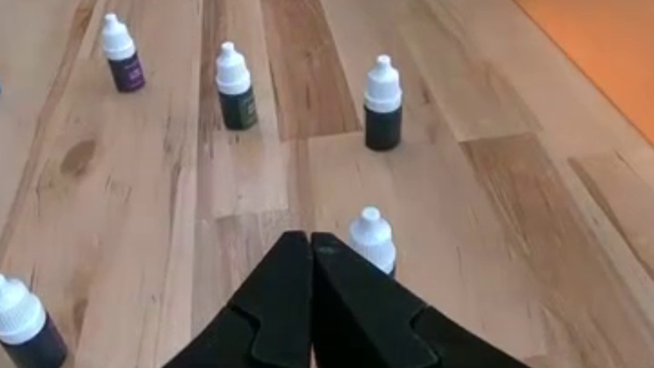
1. How far is the surface at [53, 55] from me, looking through this camera? In millimeters, please.
395 millimeters
2. The surface at [348, 202] — depth? In millimeters, please.
275 millimeters
3. hey which is further back, the surface at [267, 339] or the surface at [593, 102]
the surface at [593, 102]
4. what is distance between the surface at [593, 102] and the surface at [292, 174]
In millimeters, please.
162 millimeters
5. With the surface at [93, 167] as zero, what's the depth of the surface at [216, 4]? In millimeters, please.
138 millimeters
6. How far into the scene is the surface at [292, 174], counting from the camera? In millimeters, please.
291 millimeters
